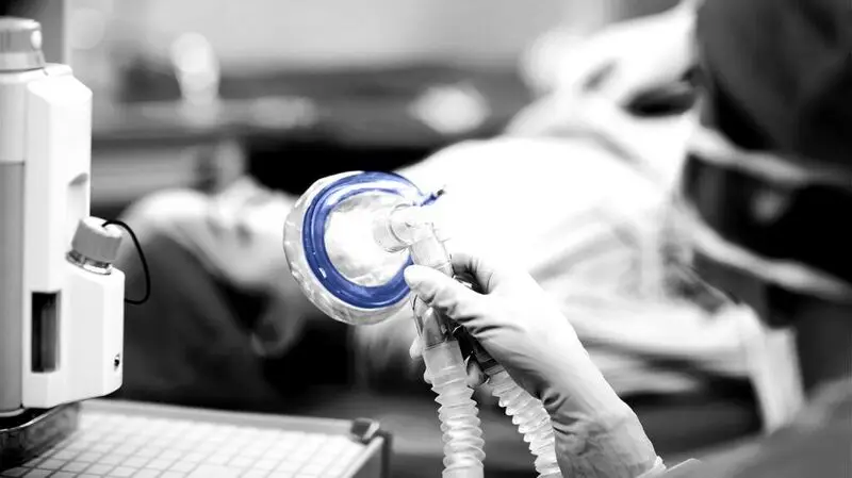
<question>Do you know how wide the anesthesia face mask located at (355, 244) is? Tell me briefly.</question>
<answer>That'd be about 11.2cm.</answer>
<question>What's the as-the-crow-flies distance from the transparent mask cushion located at (325, 253) to the anesthesia face mask located at (355, 244)? Tell me briefly.</question>
<answer>2.9cm or so.</answer>
<question>Looking at the picture, what's the actual width of the transparent mask cushion? Tell me briefly.</question>
<answer>I'd put it at 9.8cm.</answer>
<question>How far away from the viewer does the anesthesia face mask located at (355, 244) sit? Tell me briefly.</question>
<answer>The anesthesia face mask located at (355, 244) sits about 106.0cm away.</answer>
